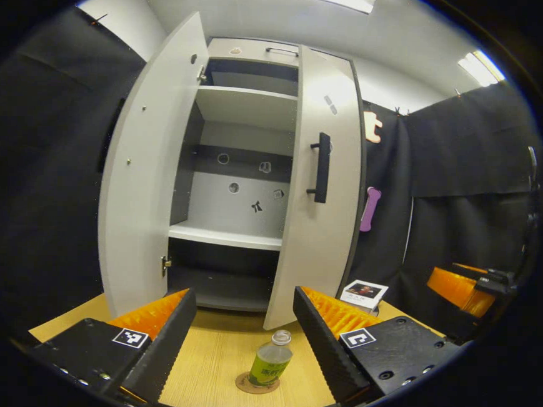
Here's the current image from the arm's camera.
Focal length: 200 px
lens-to-surface at (x=234, y=254) distance (m): 0.719
which nearer the surface at (x=382, y=90) vs the cabinet at (x=247, y=163): cabinet at (x=247, y=163)
dist the surface at (x=145, y=74) to the cabinet at (x=247, y=163) (m): 0.556
